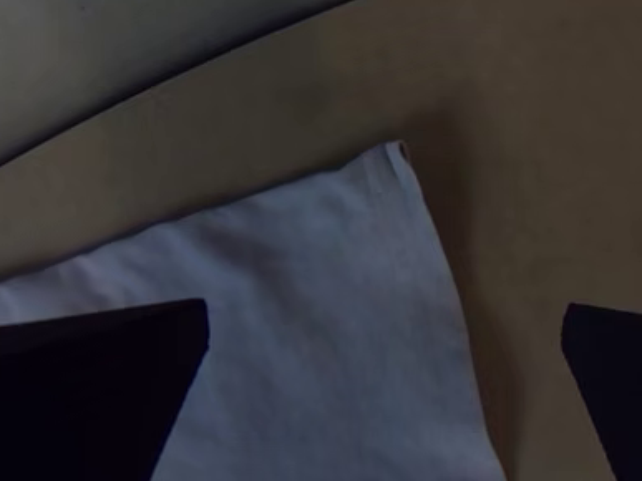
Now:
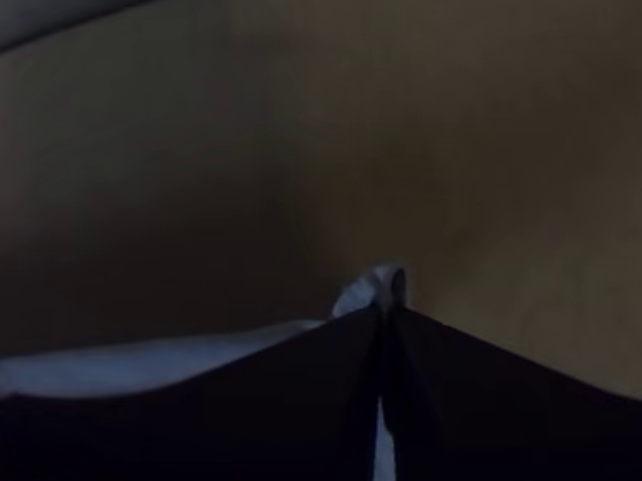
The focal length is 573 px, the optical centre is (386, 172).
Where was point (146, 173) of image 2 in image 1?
[226, 228]
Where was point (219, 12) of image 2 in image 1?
[277, 61]
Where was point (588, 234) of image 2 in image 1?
out of view
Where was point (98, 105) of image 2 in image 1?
[173, 166]
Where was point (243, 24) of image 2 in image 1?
[301, 70]
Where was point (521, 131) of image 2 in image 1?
[588, 146]
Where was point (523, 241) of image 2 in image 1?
[598, 259]
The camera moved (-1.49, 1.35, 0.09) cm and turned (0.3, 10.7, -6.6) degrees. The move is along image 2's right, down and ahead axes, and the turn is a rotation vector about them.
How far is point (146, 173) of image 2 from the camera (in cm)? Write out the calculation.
In image 1: (226, 228)
Lens distortion: too large to triangulate
Depth by eye ≈ 20.6 cm
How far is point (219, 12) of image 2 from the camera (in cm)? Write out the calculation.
In image 1: (277, 61)
Lens distortion: too large to triangulate
Depth by eye ≈ 23.0 cm
